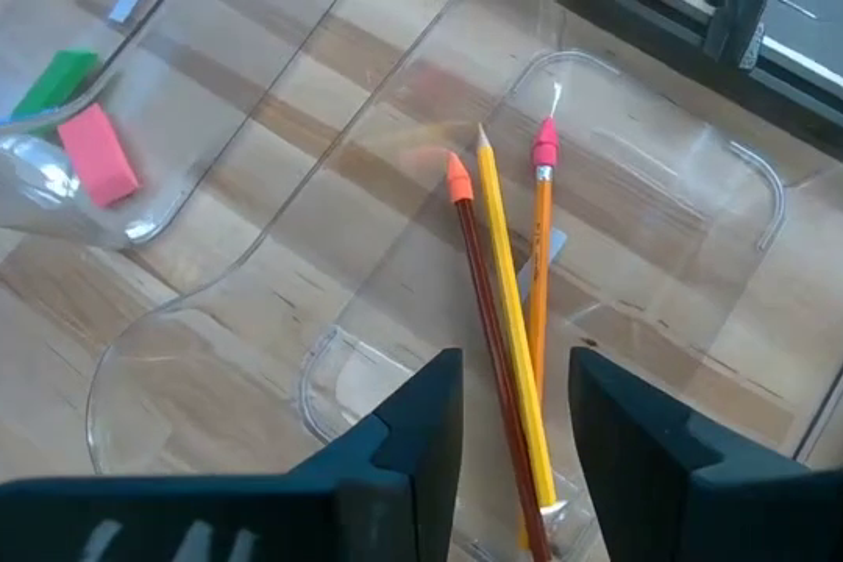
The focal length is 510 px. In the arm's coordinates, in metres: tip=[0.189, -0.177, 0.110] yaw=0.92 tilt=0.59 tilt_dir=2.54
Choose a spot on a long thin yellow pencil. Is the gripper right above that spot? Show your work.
Long thin yellow pencil: pixel (533, 423)
Spot straight below the gripper: (507, 387)
Gap right in the picture ≈ 0.011 m
Gap up in the picture ≈ -0.016 m
Picture right, in the arm's axes = (cos(yaw), sin(yaw)) = (cos(0.92), sin(0.92)) = (0.606, 0.796)
Picture up, in the arm's axes = (-sin(yaw), cos(yaw)) = (-0.796, 0.606)
Move = gap right × picture right + gap up × picture up = 0.011 × (0.606, 0.796) + (-0.016) × (-0.796, 0.606) = (0.019, -0.001) m
New position = tip + move = (0.189, -0.177) + (0.019, -0.001) = (0.208, -0.178) m
Distance to move = √(0.019² + (-0.001)²) = 0.019 m
Lined up (within 0.02 m)? 0.019 < 0.02, so yes
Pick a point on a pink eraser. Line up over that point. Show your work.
Pink eraser: pixel (106, 174)
Spot straight below the gripper: (507, 387)
Gap right in the picture ≈ -0.193 m
Gap up in the picture ≈ 0.100 m
Picture right, in the arm's axes = (cos(yaw), sin(yaw)) = (cos(0.92), sin(0.92)) = (0.606, 0.796)
Picture up, in the arm's axes = (-sin(yaw), cos(yaw)) = (-0.796, 0.606)
Move = gap right × picture right + gap up × picture up = -0.193 × (0.606, 0.796) + 0.100 × (-0.796, 0.606) = (-0.197, -0.093) m
New position = tip + move = (0.189, -0.177) + (-0.197, -0.093) = (-0.008, -0.270) m
Distance to move = √((-0.197)² + (-0.093)²) = 0.218 m
Already lined up (within 0.02 m)? 0.218 ≥ 0.02, so no
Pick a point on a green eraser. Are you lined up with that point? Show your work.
Green eraser: pixel (75, 63)
Spot straight below the gripper: (507, 387)
Gap right in the picture ≈ -0.216 m
Gap up in the picture ≈ 0.160 m
Picture right, in the arm's axes = (cos(yaw), sin(yaw)) = (cos(0.92), sin(0.92)) = (0.606, 0.796)
Picture up, in the arm's axes = (-sin(yaw), cos(yaw)) = (-0.796, 0.606)
Move = gap right × picture right + gap up × picture up = -0.216 × (0.606, 0.796) + 0.160 × (-0.796, 0.606) = (-0.258, -0.075) m
New position = tip + move = (0.189, -0.177) + (-0.258, -0.075) = (-0.069, -0.252) m
Distance to move = √((-0.258)² + (-0.075)²) = 0.269 m
Lined up (within 0.02 m)? 0.269 ≥ 0.02, so no
